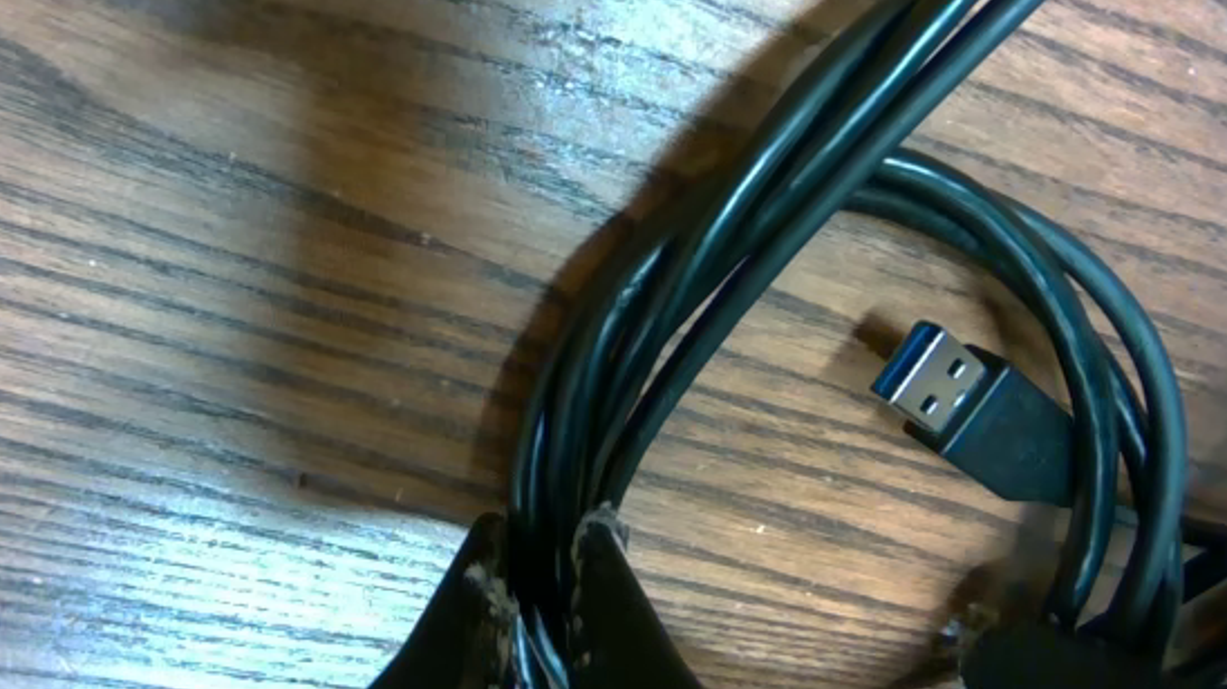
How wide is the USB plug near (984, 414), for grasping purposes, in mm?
16 millimeters
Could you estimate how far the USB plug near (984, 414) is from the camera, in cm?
10.3 centimeters
